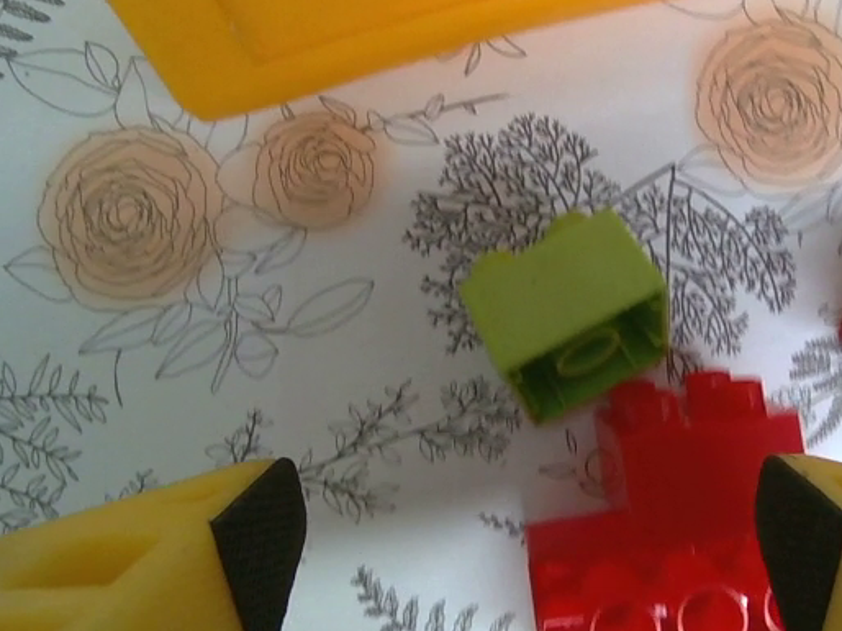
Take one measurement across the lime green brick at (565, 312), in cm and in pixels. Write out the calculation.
True span ≈ 3.3 cm
Endpoints: (488, 353), (656, 265)
Apparent span = √((656 − 488)² + (353 − 265)²) = 190 px
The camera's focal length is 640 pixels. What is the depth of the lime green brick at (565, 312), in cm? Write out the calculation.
Depth = focal length × true span ÷ apparent span = 640 × 3.3 ÷ 190 = 11.1 cm
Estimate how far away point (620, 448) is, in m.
0.118
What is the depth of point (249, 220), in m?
0.140
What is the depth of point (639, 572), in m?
0.117
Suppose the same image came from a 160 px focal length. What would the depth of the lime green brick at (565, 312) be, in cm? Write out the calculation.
Depth = focal length × true span ÷ apparent span = 160 × 3.3 ÷ 190 = 2.8 cm
